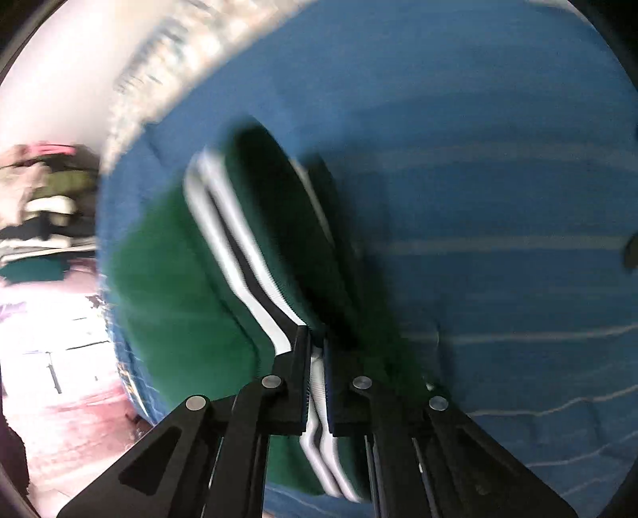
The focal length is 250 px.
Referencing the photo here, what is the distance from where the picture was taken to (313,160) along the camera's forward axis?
167mm

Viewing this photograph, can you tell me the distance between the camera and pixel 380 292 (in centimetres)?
15.5

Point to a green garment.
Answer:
[180, 303]

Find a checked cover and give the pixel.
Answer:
[180,60]

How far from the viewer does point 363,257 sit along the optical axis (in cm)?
15.8

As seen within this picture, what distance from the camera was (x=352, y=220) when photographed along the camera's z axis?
15.9 centimetres

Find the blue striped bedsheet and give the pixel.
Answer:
(499, 179)

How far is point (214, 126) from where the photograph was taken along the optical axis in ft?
0.73
